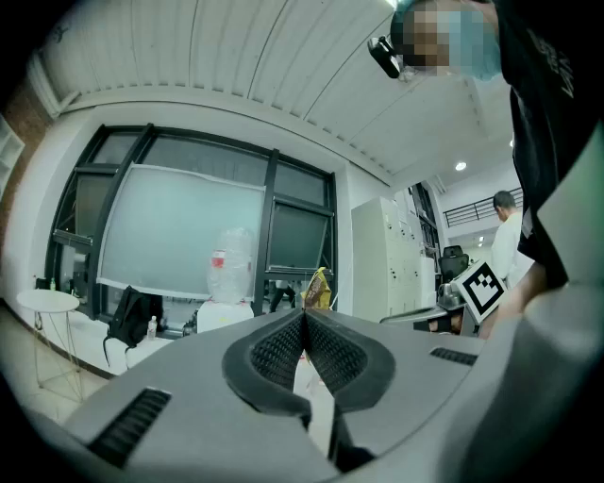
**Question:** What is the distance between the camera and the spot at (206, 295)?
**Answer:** about 1201 mm

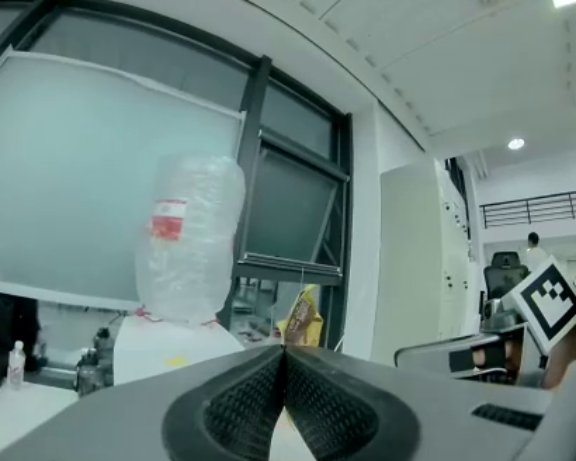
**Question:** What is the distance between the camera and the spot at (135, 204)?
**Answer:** about 961 mm

